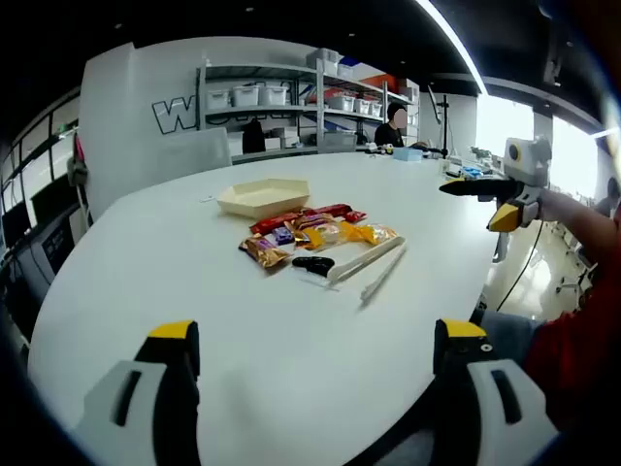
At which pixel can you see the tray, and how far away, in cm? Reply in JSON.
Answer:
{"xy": [264, 196], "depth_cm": 48.0}

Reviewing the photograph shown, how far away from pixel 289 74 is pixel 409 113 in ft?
10.601

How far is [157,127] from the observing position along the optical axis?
5.432 ft

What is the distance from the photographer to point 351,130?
10.574ft

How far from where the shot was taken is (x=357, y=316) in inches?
6.92

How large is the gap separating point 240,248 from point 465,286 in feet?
1.007

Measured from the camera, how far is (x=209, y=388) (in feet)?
0.344

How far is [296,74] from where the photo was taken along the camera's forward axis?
210.5cm

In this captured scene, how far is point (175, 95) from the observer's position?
1618mm

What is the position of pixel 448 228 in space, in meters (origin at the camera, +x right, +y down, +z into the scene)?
(0.259, -0.010, 0.332)

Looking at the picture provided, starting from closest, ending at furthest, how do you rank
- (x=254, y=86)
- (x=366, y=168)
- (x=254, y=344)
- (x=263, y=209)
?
(x=254, y=344) < (x=263, y=209) < (x=366, y=168) < (x=254, y=86)

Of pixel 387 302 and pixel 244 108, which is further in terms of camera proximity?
pixel 244 108

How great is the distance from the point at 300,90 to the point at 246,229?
3.024 meters

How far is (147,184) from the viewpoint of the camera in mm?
1832

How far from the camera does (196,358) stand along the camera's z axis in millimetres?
78

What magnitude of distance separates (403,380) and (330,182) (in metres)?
0.578

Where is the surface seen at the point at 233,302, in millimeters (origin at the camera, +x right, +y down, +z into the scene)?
(-83, 71, 190)

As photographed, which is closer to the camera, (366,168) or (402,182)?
(402,182)
